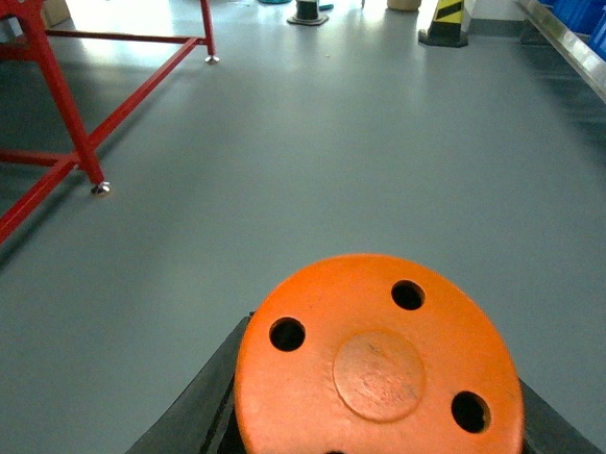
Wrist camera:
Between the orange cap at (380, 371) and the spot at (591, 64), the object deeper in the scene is the spot at (591, 64).
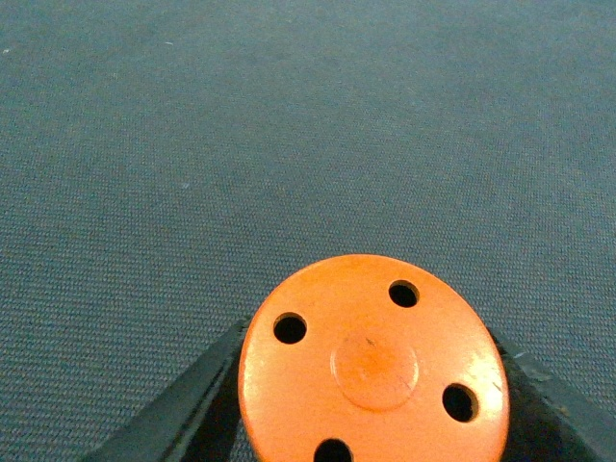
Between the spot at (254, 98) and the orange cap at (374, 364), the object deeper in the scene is the spot at (254, 98).
